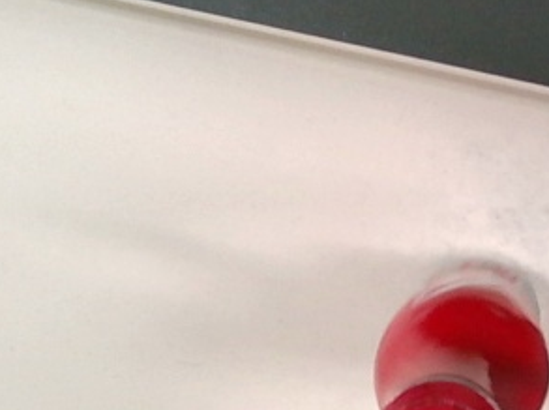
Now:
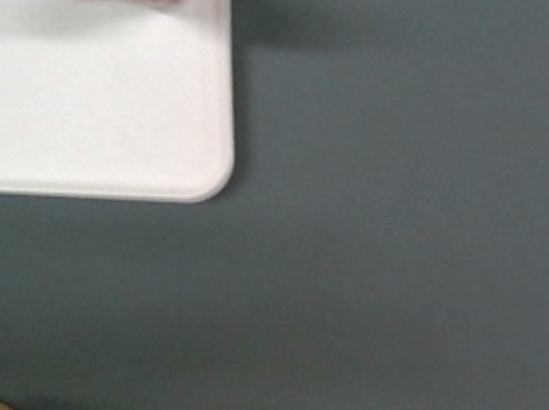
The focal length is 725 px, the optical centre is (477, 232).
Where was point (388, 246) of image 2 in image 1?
out of view
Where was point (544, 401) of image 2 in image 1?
out of view
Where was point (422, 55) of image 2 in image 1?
out of view
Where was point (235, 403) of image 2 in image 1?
out of view
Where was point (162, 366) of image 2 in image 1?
out of view
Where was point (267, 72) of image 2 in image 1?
out of view
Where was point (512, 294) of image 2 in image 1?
out of view
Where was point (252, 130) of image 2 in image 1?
out of view
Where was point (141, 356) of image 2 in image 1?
out of view
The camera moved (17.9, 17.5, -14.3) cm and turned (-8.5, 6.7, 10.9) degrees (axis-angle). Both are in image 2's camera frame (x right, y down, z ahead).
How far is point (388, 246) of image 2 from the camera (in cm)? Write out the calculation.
In image 1: out of view, so can't triangulate
Depth by eye ~ 52.2 cm
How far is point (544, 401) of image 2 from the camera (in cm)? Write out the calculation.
In image 1: out of view, so can't triangulate
Depth by eye ~ 55.6 cm
